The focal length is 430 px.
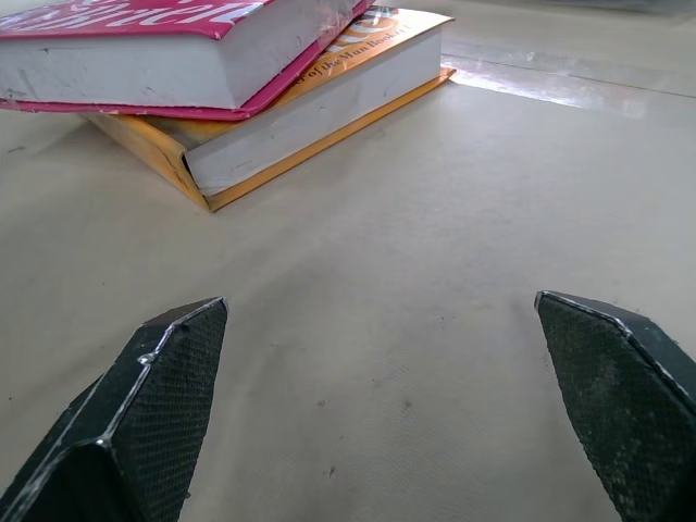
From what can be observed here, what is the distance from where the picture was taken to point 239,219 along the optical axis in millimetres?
175

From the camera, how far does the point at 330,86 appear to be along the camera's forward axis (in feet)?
0.62

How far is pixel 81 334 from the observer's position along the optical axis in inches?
5.29

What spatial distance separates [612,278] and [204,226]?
0.481 ft

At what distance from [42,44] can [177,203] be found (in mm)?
88

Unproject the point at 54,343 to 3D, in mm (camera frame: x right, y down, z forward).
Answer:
(-91, 26, 133)

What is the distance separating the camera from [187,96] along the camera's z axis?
0.17 meters

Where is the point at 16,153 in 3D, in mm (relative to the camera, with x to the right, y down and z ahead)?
(-192, -63, 247)

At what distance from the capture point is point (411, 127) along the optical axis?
21.2 centimetres

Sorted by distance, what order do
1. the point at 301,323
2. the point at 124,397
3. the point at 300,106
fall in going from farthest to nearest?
the point at 300,106 > the point at 301,323 > the point at 124,397

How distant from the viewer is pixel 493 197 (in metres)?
0.16

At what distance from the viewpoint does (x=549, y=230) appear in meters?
0.14

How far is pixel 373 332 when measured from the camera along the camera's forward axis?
0.404 ft

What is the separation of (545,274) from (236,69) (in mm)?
129

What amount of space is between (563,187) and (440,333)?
84 mm

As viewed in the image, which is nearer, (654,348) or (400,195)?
(654,348)

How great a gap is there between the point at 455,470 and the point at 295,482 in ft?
0.12

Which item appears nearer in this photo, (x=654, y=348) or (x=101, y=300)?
(x=654, y=348)

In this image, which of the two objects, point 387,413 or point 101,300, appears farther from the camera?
point 101,300

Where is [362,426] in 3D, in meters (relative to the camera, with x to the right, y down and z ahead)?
(0.005, 0.041, 0.104)

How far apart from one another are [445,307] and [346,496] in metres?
0.06

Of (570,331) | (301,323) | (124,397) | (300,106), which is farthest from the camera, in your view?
(300,106)

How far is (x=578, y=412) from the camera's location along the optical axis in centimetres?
8.1
